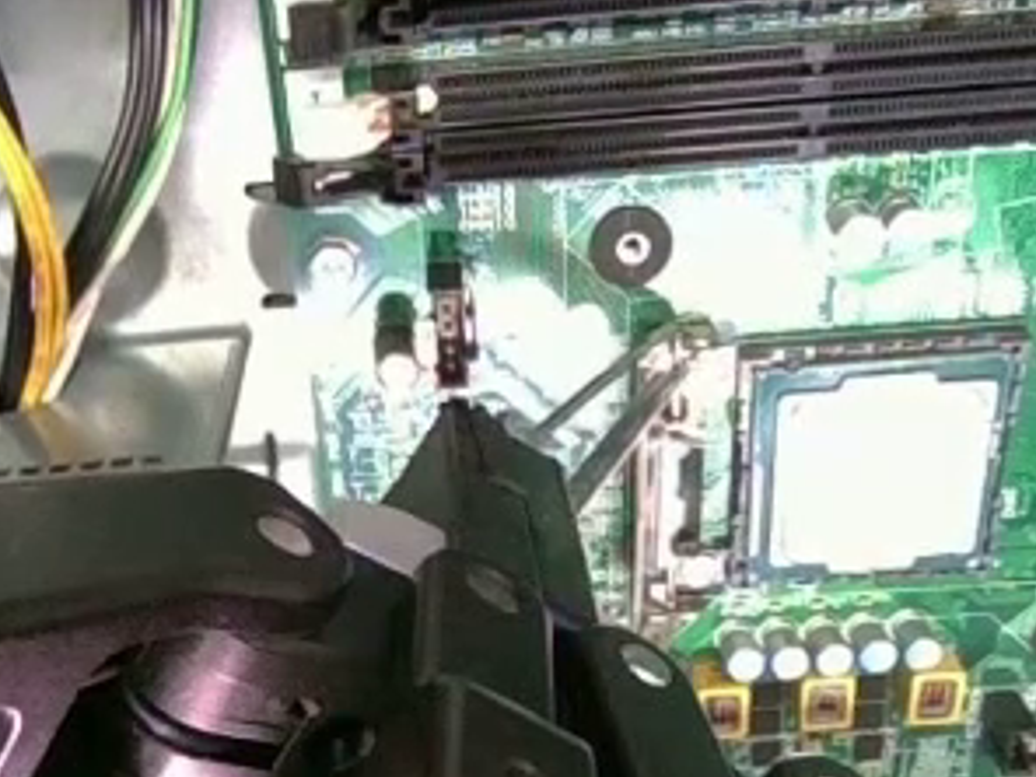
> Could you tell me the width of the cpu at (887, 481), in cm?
3.8
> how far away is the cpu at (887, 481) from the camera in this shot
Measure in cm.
21.5
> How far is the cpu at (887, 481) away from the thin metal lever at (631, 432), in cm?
4.1
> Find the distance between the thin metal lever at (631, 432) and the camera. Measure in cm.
21.6
